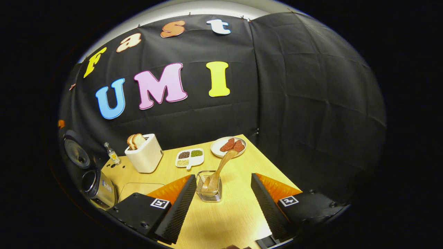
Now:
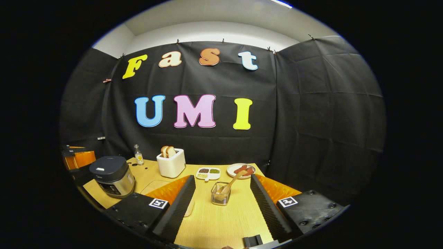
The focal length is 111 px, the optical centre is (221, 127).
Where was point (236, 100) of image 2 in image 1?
[208, 64]
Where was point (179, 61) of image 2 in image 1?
[138, 40]
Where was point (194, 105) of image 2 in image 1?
[158, 79]
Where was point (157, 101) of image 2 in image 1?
[117, 86]
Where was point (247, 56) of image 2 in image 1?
[218, 22]
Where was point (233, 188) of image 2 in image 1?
[223, 174]
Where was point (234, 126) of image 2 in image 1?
[211, 94]
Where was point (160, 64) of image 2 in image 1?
[118, 49]
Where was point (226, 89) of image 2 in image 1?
[194, 55]
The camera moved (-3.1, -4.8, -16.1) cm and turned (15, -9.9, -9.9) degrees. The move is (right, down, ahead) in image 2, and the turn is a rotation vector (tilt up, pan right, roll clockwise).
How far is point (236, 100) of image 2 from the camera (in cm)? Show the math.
Same point in image 1: (208, 64)
Lens distortion: too large to triangulate
Depth by eye ≈ 94.8 cm
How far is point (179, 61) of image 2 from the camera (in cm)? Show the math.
Same point in image 1: (138, 40)
Lens distortion: too large to triangulate
Depth by eye ≈ 82.7 cm
